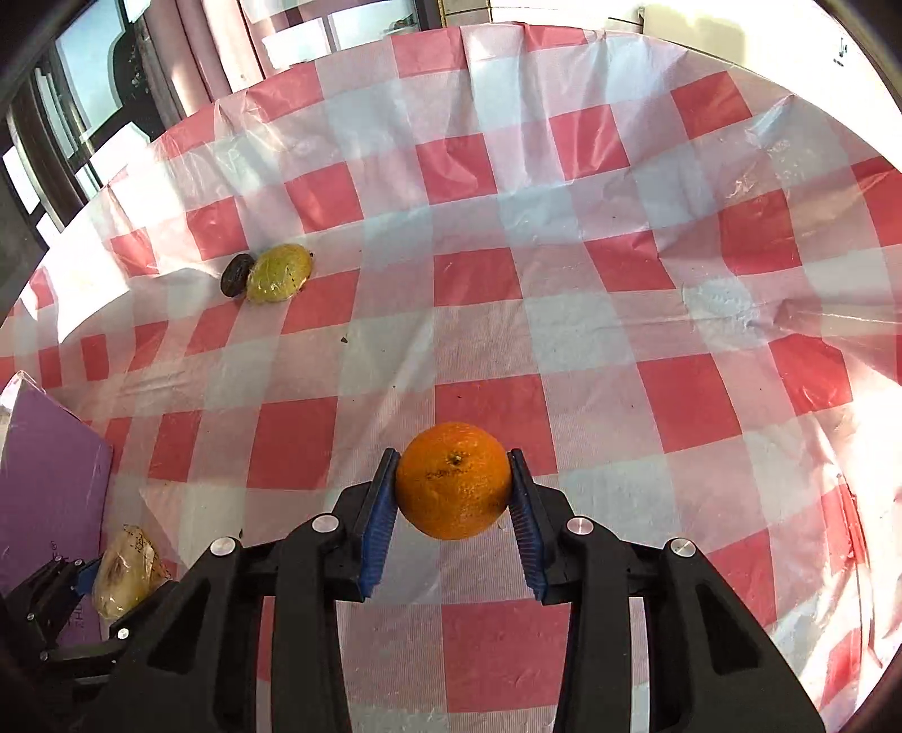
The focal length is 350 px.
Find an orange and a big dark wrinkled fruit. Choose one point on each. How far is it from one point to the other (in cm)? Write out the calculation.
Orange: pixel (452, 479), depth ≈ 9.4 cm
Big dark wrinkled fruit: pixel (233, 283), depth ≈ 24.8 cm
Offset in the image plane ≈ 21.7 cm
Depth offset = 24.8 − 9.4 = 15.4 cm
Distance = √(offset in the image plane² + depth offset²) = √(21.7² + 15.4²) = 26.6 cm
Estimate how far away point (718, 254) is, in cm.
16.9
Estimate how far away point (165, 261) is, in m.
0.244
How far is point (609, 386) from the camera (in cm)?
17.2
